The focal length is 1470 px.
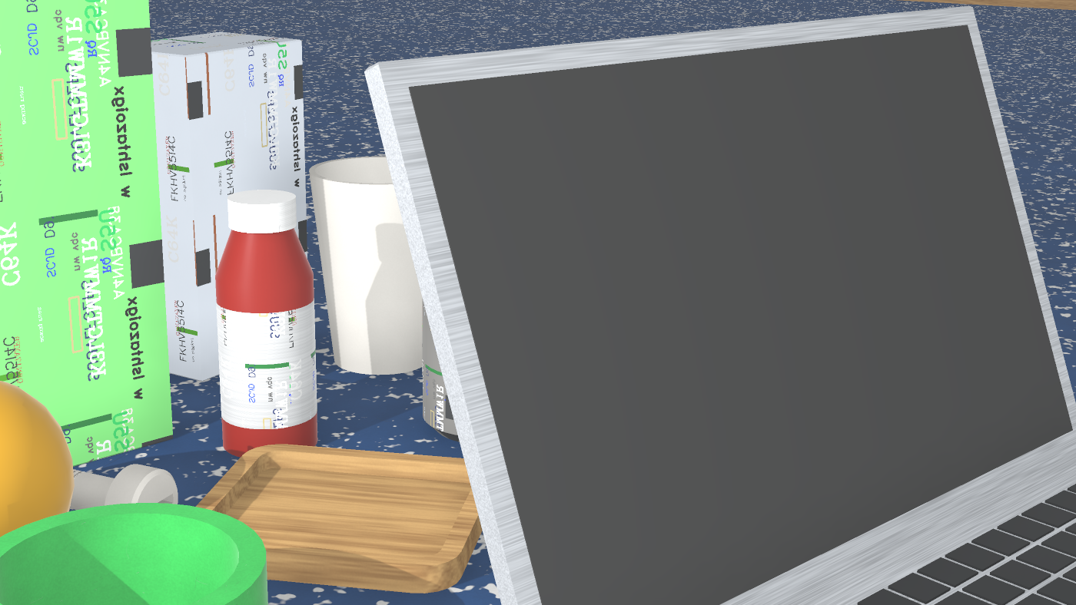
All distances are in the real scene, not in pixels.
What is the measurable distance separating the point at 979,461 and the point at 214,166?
0.396m

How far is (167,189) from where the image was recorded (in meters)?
0.745

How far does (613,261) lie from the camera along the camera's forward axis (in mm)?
498

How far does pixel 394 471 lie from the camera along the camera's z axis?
2.116ft

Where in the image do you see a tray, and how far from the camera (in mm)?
[354, 515], 607 mm

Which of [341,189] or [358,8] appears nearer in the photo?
[341,189]

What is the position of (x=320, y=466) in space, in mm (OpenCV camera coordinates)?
(-96, 72, 650)

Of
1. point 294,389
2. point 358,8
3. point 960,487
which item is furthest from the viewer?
point 358,8

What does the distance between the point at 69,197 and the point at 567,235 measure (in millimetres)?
252

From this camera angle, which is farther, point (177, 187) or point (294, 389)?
point (177, 187)

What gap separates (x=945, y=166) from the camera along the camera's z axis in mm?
637

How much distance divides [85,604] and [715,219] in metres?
0.259

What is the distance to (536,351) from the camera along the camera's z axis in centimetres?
47.0

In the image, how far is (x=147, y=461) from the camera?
0.665m

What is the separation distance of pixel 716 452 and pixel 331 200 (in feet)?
1.011

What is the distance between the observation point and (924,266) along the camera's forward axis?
2.014 ft

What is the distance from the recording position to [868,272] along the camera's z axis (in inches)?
23.18

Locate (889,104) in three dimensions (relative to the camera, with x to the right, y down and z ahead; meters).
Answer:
(0.147, -0.083, 0.618)
